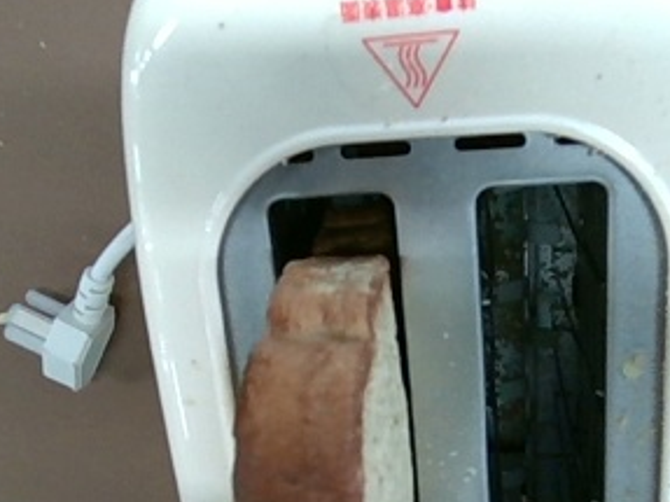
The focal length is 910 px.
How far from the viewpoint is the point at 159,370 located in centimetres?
19.4

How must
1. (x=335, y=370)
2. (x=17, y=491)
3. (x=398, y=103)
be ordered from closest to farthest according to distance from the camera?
(x=335, y=370)
(x=398, y=103)
(x=17, y=491)

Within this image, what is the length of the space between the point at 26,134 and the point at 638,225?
251mm

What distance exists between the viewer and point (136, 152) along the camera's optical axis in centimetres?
18.0

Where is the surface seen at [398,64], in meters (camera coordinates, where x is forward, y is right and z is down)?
(0.167, 0.011, -0.033)

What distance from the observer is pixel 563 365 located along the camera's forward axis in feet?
0.632

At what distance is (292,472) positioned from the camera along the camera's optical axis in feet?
0.382

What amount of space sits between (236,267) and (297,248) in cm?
1.3

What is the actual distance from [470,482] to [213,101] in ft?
0.319

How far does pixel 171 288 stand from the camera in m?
0.186

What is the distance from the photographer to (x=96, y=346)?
0.359 m

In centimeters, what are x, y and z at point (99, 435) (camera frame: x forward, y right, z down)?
(38.5, -10.1, 7.9)

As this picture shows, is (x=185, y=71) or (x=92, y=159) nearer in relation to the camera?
(x=185, y=71)

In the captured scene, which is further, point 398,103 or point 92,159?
point 92,159

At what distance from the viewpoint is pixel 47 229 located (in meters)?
0.361

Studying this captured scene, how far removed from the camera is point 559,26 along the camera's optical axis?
162 mm

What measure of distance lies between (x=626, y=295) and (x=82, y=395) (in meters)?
0.265
